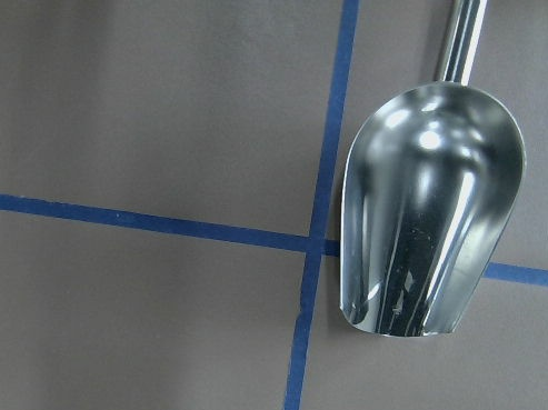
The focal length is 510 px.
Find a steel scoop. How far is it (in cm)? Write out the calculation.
Pixel: (430, 212)
Endpoints: (377, 334), (478, 40)
Apparent size = √((478 − 377)² + (334 − 40)²) = 311 px
Actual size ≈ 19.3 cm
Depth = focal length × actual size ÷ apparent size = 510 × 19.3 ÷ 311 = 31.6 cm
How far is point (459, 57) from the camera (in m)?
0.306
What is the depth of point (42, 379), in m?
0.328
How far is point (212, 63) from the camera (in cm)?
32.5
